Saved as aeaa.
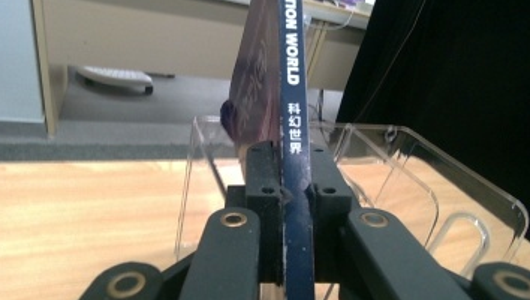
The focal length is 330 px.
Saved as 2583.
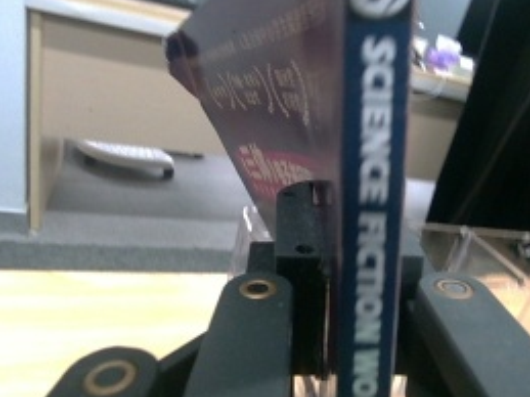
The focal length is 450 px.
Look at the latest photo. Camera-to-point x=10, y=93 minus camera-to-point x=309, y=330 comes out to 1.135 m.
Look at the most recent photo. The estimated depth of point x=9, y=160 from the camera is 1.297 m.
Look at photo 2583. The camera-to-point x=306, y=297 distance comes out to 0.081 m.
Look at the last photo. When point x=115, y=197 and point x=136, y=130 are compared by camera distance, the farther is point x=115, y=197.
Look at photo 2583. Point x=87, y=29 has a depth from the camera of 1.208 m.
